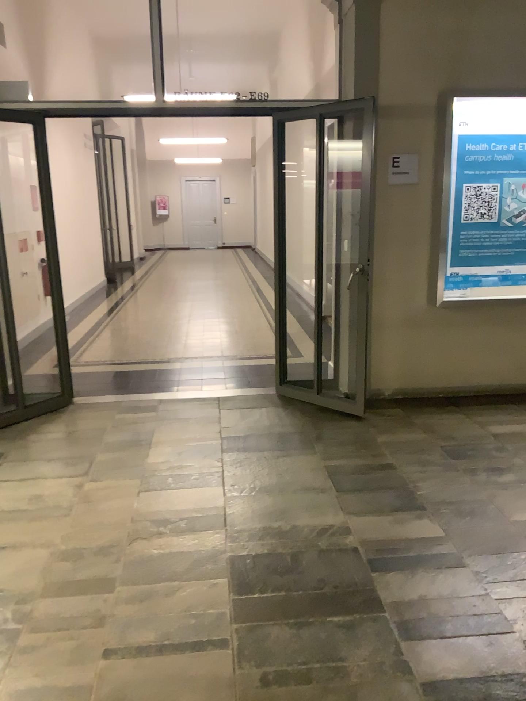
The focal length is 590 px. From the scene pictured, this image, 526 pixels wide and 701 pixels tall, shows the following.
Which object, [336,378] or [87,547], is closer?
[87,547]

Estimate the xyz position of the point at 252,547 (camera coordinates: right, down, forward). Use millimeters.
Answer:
(-44, 913, 2609)

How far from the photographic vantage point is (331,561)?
8.20ft

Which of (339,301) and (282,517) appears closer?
(282,517)

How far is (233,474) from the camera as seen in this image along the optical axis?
130 inches

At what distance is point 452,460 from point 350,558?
1.24m

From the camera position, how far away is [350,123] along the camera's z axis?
373cm

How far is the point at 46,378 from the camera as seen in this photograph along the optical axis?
4398 millimetres

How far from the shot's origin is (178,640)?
206cm

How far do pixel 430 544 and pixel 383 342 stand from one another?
2.08m

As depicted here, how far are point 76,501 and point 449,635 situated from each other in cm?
189

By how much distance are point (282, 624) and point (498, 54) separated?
3900mm

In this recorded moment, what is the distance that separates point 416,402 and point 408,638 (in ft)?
8.64

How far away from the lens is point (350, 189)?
3824mm

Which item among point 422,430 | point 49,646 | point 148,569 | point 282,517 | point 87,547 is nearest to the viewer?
point 49,646

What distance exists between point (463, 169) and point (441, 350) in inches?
53.0

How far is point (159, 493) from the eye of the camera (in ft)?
10.2

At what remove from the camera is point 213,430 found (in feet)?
12.9

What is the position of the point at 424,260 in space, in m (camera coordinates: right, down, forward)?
(1.17, -0.60, 4.22)

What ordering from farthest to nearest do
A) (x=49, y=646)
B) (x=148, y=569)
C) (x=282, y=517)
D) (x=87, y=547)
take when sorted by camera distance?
(x=282, y=517) → (x=87, y=547) → (x=148, y=569) → (x=49, y=646)

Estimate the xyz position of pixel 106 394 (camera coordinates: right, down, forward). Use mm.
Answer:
(-1217, 405, 4598)

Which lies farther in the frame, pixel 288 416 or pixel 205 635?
pixel 288 416

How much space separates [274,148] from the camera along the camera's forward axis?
4145 millimetres
